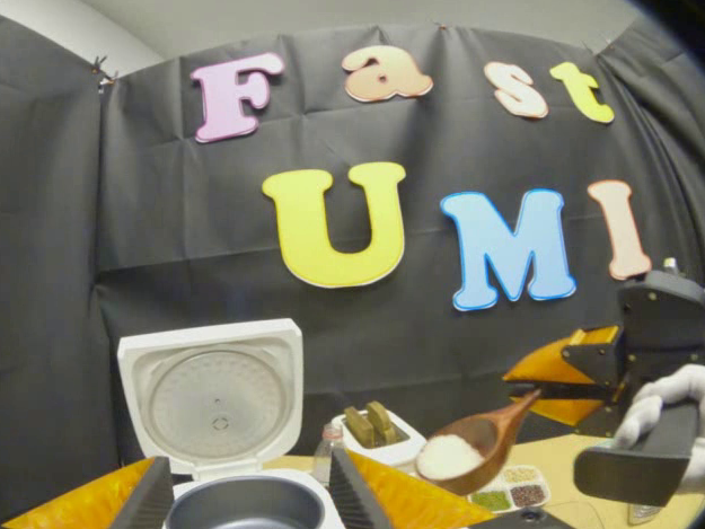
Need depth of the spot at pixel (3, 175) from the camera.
Around 53.1 cm
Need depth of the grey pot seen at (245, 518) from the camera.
Around 42.4 cm
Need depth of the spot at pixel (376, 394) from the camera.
Around 84.8 cm
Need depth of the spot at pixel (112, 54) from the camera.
Around 165.0 cm
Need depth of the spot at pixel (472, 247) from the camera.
Around 87.9 cm
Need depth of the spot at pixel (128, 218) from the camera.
Around 88.0 cm
